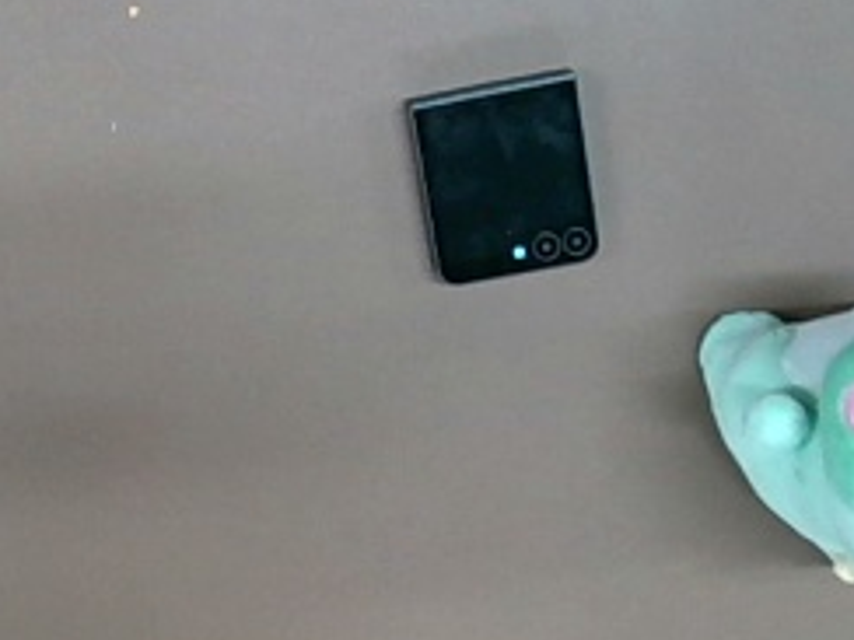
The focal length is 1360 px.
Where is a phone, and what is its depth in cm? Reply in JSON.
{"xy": [502, 141], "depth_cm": 58.2}
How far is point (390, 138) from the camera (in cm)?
59.3
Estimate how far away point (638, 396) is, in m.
0.617
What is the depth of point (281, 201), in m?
0.600
